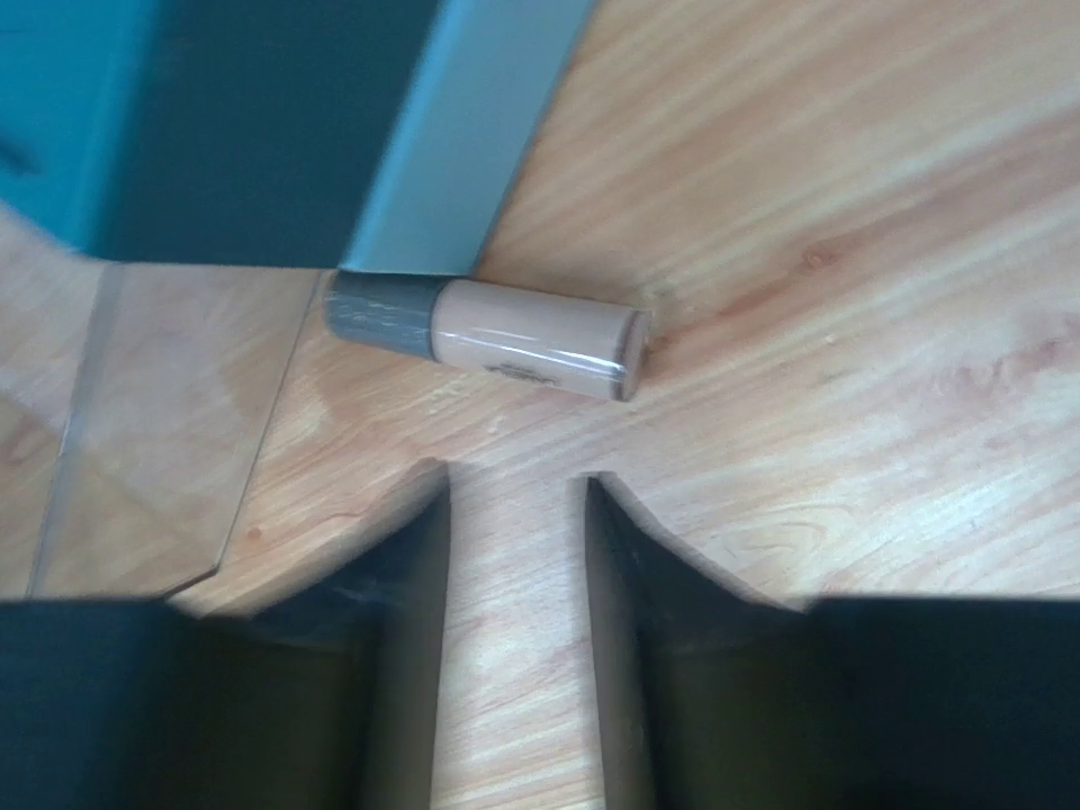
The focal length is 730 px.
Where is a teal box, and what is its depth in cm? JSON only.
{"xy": [278, 133], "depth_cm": 14.6}
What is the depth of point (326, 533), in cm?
31.7
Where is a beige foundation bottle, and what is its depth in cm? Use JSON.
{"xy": [558, 341], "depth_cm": 23.4}
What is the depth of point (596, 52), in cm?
24.5
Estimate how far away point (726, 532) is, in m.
0.251
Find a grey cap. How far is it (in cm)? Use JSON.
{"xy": [378, 305], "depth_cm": 25.5}
